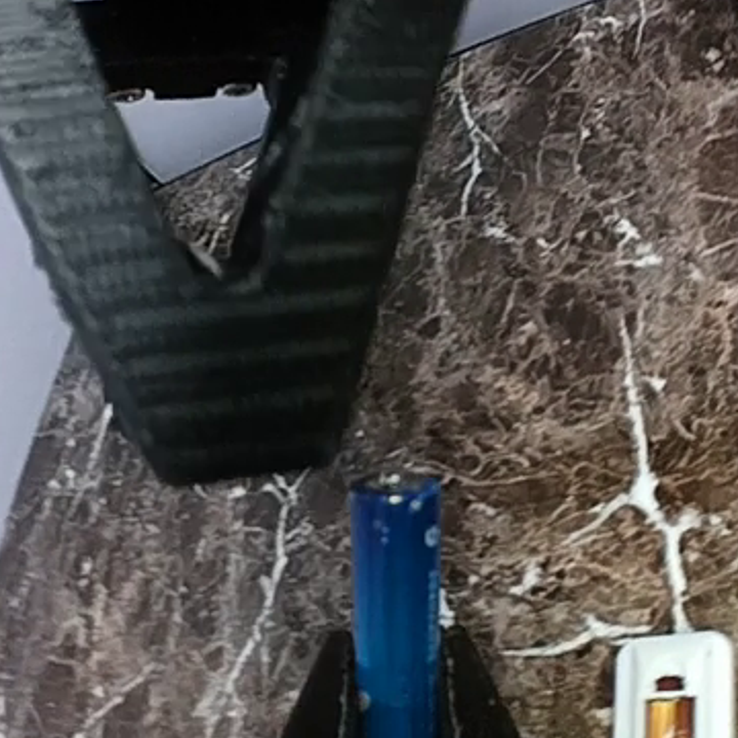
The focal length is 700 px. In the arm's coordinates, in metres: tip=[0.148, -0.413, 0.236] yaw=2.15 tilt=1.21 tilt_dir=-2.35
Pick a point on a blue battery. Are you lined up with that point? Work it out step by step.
Blue battery: at (392, 507)
Spot straight below the gripper: (653, 725)
Offset right in the image ≈ 0.017 m, after correcting for the viewing angle (in raw pixels, the point is left of the landing spot)
Offset up in the image ≈ 0.008 m
Image right, in the arm's axes = (cos(yaw), sin(yaw)) = (cos(2.15), sin(2.15)) = (-0.547, 0.837)
Image up, in the arm's axes = (-sin(yaw), cos(yaw)) = (-0.837, -0.547)
Move = offset right * image right + offset up * image up = 0.017 * (-0.547, 0.837) + 0.008 * (-0.837, -0.547) = (-0.016, 0.010) m
Target = tip + move = (0.148, -0.413) + (-0.016, 0.010) = (0.132, -0.403) m
Length of the move = sqrt((-0.016)^2 + 0.010^2) = 0.019 m
Lined up (within 0.02 m)? 0.019 < 0.02, so yes
